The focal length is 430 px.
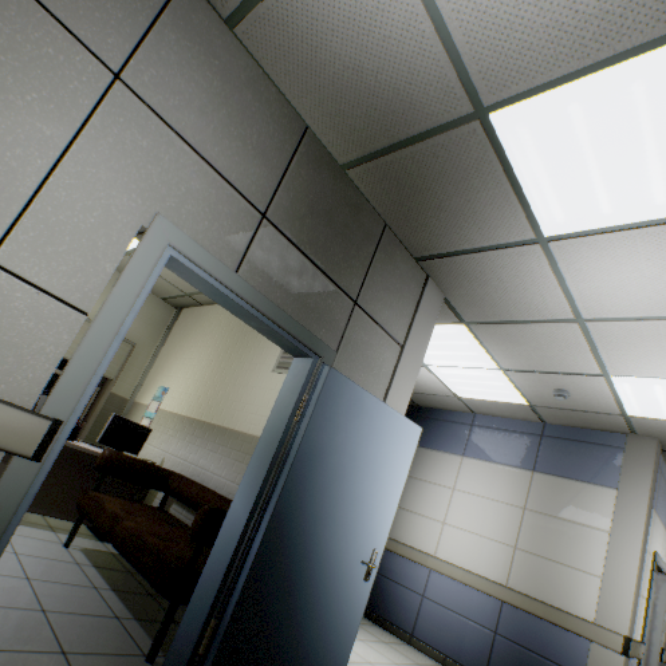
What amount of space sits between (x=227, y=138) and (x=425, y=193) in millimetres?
1294

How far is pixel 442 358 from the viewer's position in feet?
16.8

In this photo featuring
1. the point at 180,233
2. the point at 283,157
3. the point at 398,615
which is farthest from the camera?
the point at 398,615

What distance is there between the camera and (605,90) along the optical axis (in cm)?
201

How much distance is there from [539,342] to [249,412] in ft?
9.59

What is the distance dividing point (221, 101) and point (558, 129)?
67.6 inches

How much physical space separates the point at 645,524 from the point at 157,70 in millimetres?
5904

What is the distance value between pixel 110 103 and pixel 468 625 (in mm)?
6139

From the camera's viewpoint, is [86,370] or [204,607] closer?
[86,370]

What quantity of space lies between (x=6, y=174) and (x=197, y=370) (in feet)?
13.7

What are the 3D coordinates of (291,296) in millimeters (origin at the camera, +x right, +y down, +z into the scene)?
(-262, -214, 2696)

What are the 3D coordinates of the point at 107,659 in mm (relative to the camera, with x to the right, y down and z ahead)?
(-1286, 1868, 2261)

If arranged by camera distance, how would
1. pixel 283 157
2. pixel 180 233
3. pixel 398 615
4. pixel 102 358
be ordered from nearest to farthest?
1. pixel 102 358
2. pixel 180 233
3. pixel 283 157
4. pixel 398 615

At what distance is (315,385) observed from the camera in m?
2.77

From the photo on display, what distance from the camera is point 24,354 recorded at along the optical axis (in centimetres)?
171

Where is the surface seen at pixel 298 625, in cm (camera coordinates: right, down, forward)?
(-22, 181, 250)

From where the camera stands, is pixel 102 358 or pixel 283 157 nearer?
pixel 102 358

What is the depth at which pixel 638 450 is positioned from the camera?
16.3 ft

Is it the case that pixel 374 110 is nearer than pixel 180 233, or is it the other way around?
pixel 180 233

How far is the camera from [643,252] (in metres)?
2.70

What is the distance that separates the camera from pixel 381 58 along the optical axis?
2.24m

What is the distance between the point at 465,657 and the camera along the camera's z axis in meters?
4.86

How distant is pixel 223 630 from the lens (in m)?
2.20
